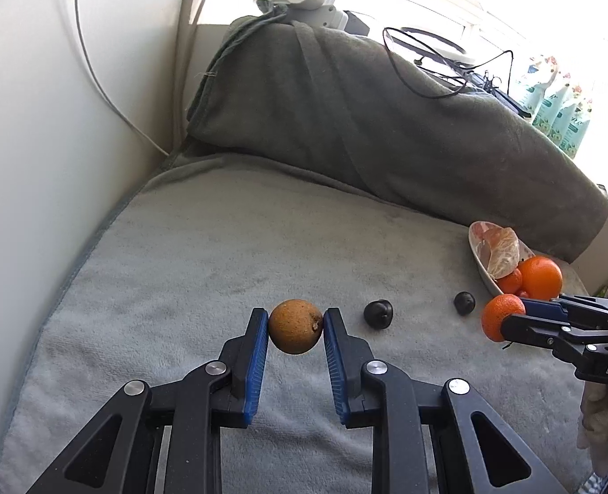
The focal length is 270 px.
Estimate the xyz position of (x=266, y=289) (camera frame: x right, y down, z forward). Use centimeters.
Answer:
(-3.0, 3.4, 21.5)

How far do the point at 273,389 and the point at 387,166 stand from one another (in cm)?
29.7

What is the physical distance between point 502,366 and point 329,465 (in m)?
0.195

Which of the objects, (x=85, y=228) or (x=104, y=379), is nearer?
(x=104, y=379)

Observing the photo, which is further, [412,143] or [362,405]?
[412,143]

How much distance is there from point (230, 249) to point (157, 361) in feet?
0.391

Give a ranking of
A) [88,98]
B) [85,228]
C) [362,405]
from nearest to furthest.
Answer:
[362,405]
[88,98]
[85,228]

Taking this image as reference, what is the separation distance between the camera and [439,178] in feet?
1.092

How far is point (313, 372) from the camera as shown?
0.170m

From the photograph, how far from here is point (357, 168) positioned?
340mm

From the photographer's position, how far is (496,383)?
18.1cm

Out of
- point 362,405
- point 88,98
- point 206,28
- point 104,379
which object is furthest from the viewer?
point 206,28

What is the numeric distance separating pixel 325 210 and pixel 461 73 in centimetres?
43.8

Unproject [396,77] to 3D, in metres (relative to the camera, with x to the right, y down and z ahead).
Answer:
(0.100, -0.180, 0.238)

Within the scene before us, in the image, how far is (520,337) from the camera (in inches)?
5.20

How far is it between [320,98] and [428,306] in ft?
0.834

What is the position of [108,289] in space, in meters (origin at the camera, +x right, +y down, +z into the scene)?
(-0.155, 0.034, 0.174)

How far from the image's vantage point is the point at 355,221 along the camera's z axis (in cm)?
31.2

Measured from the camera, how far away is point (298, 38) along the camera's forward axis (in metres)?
0.242

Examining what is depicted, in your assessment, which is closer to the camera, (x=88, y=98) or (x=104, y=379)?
(x=104, y=379)

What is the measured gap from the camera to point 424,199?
14.22 inches

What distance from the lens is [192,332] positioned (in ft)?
0.564

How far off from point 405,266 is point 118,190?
318 millimetres
